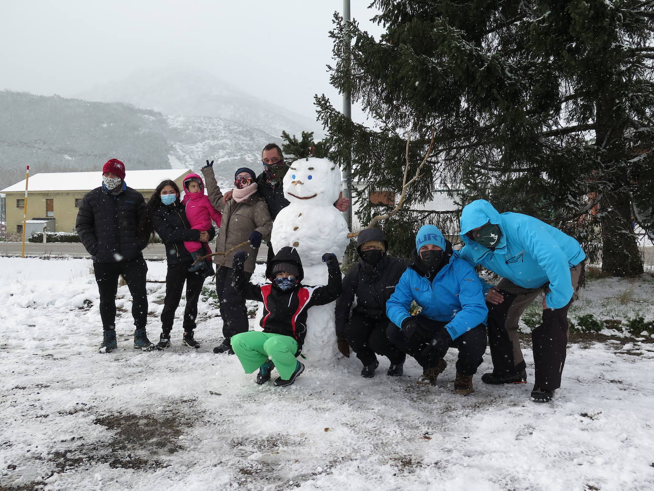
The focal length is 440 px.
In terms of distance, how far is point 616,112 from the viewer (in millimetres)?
5281

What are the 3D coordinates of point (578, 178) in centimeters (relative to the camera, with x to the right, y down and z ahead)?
(314, -84, 553)

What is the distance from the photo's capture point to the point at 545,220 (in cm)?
598

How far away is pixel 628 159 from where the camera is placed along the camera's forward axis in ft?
18.2

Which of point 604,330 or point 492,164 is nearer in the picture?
point 604,330

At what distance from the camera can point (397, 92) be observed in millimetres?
6895

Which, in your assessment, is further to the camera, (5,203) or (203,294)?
(5,203)

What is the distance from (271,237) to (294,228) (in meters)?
0.28

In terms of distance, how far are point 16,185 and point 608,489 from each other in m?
42.6

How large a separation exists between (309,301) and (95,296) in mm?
4711

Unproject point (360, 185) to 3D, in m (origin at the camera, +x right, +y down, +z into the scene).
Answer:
(0.63, -1.11, 8.29)

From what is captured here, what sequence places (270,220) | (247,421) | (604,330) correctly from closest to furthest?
(247,421)
(270,220)
(604,330)

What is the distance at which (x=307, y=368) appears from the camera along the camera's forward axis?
11.7 feet

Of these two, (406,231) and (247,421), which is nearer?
(247,421)

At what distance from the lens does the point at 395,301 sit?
132 inches

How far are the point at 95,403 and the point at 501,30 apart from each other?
7.29 metres

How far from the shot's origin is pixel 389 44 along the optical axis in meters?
6.56

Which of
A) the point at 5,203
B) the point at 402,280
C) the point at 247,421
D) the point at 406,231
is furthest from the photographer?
the point at 5,203

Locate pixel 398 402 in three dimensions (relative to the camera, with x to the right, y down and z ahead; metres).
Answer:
(0.47, 1.05, 2.96)

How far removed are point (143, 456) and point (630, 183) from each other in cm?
641

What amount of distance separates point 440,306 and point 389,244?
3.40 meters

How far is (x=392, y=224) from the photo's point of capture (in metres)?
6.71

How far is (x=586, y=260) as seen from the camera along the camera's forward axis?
658cm
